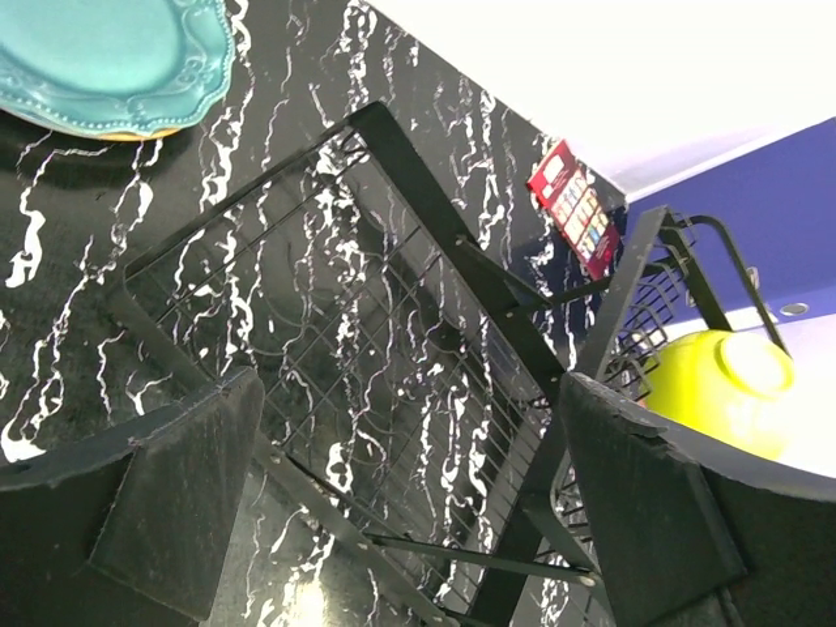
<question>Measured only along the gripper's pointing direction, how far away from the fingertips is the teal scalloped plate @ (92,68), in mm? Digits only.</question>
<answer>266</answer>
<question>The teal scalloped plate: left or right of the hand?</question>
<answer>left</answer>
